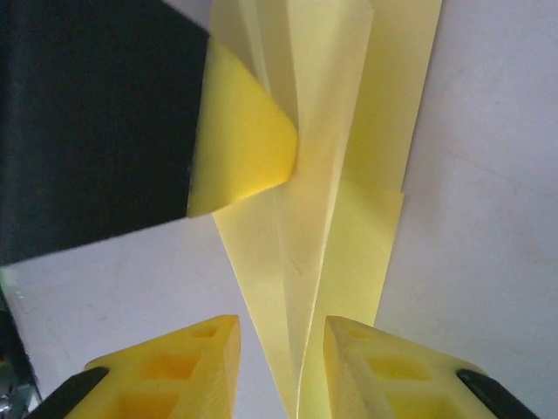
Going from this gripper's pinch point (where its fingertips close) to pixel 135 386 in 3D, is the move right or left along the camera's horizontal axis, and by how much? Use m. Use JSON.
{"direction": "left", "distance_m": 0.026}

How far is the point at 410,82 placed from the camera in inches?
3.78

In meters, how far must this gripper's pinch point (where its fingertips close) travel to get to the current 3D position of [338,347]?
0.023

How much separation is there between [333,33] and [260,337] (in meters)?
0.109

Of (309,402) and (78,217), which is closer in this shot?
(78,217)

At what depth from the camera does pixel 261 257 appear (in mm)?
128

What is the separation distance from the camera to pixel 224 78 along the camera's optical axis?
7.0 centimetres

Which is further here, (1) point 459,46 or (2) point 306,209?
(2) point 306,209

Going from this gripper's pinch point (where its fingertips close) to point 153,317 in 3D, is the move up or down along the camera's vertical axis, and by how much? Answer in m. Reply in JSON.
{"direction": "down", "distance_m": 0.020}

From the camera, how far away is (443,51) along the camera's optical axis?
0.091 m

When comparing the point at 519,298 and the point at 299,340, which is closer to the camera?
the point at 519,298

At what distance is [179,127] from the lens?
66mm

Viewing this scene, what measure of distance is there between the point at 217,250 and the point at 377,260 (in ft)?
0.226

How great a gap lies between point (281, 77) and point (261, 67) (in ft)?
0.035

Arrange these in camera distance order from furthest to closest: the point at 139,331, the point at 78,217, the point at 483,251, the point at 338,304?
the point at 139,331 → the point at 338,304 → the point at 483,251 → the point at 78,217

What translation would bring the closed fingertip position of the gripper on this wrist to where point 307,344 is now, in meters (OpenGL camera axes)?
(0.009, -0.012, -0.022)

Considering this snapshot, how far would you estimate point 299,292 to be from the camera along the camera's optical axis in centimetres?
11.8

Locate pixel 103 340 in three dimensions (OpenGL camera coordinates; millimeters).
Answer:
(-103, -78, -201)

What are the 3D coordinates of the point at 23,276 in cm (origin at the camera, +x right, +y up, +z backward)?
(-21.5, -5.6, -28.7)

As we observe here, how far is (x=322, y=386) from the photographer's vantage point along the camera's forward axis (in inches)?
4.45

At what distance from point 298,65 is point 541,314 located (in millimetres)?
100

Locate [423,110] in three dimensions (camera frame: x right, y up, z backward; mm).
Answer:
(40, 27, -94)

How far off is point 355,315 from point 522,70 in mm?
78

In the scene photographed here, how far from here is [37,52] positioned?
54mm

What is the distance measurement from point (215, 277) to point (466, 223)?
0.096 m

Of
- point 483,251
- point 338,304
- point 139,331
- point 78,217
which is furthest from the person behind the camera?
point 139,331

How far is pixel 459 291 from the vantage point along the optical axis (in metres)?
0.088
